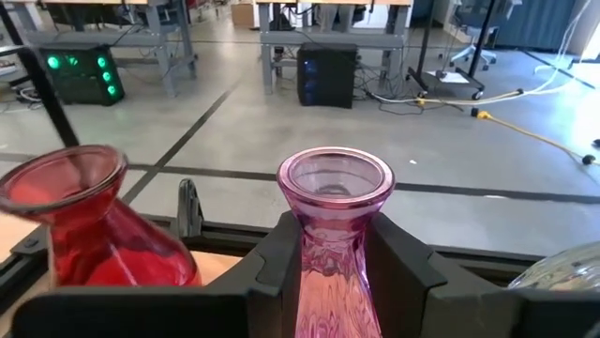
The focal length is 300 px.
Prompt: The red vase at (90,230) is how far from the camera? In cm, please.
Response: 12.3

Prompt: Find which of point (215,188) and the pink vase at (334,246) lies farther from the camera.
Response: point (215,188)

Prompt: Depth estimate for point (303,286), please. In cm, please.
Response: 10.5

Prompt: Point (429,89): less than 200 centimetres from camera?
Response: No.

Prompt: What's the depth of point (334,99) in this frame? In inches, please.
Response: 96.2

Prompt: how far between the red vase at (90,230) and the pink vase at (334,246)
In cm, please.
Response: 10.0

